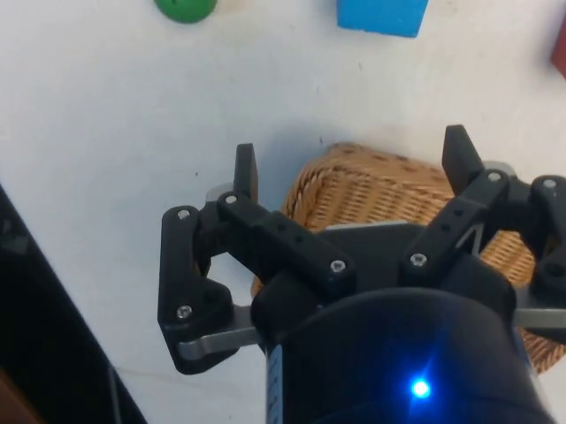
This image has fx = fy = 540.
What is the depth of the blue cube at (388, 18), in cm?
31.5
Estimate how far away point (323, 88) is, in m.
0.409
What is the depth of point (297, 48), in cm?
39.0
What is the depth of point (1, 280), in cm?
164.0
